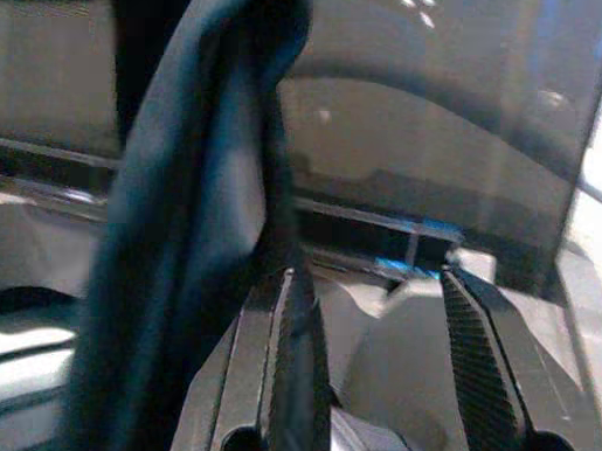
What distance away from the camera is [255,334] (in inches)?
3.26

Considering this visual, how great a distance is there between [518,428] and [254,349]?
4.2cm

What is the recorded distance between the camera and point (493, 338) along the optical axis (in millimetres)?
81

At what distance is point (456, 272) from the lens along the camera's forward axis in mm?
103

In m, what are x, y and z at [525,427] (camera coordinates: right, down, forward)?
(0.033, 0.029, 0.068)

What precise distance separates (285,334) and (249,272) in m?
0.03

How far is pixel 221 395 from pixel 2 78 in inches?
14.17

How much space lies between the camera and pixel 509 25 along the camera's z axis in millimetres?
225

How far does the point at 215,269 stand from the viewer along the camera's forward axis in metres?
0.11

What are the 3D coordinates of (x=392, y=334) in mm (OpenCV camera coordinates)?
(41, 49, 208)

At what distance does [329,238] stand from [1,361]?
0.29 m

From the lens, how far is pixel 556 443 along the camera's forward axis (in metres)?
0.06

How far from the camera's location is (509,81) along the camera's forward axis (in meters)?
0.23

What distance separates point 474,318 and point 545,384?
1.9 centimetres

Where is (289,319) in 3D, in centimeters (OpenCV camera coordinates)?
(-0.2, 1.9, 9.4)

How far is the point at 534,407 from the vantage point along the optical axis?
2.67 inches

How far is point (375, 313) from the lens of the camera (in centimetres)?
21.4
